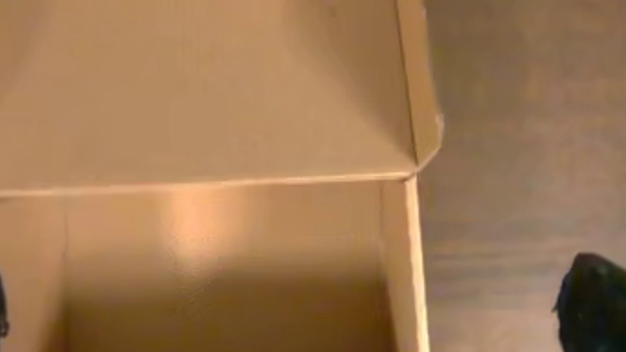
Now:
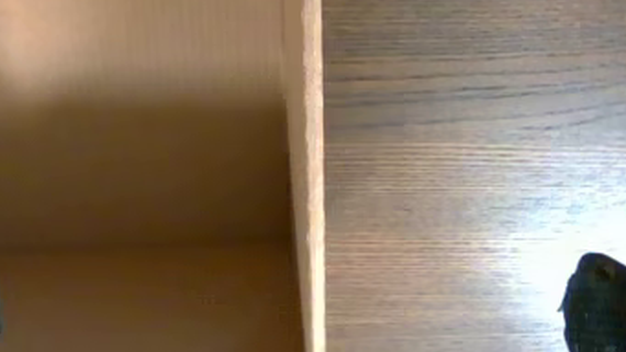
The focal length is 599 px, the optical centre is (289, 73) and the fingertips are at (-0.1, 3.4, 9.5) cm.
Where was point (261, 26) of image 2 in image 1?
[366, 219]
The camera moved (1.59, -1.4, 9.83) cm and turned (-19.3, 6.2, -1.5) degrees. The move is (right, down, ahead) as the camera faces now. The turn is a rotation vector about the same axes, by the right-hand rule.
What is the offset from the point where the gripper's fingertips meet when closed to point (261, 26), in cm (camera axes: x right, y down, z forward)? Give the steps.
In image 1: (366, 219)
Lens distortion: small
Corrected for the turn = (366, 219) rotated by (19.3, -6.2, 1.5) degrees = (298, 15)
Parallax in x = 298 - 261 = 37 px
Pixels from centre = 298 - 289 = 9 px
Depth = (focal length · move right - pixels from centre · move ahead) / parallax = (599 · 1.59 - 9 · 9.83) / 37 = (952.41 - 88.47) / 37 = 863.94 / 37 = 23.3 cm
Right of the camera = (x - centre x) · depth / focal length = (261 - 289) · 23.3 / 599 = -1.1 cm
Down from the camera = (y - centre y) · depth / focal length = (26 - 73) · 23.3 / 599 = -1.8 cm
Offset = (right, down, depth) - fingertips = (-1.1, -1.8, 23.3) - (-0.1, 3.4, 9.5) = (-1.0, -5.2, 13.8) cm
Between the fingers? no
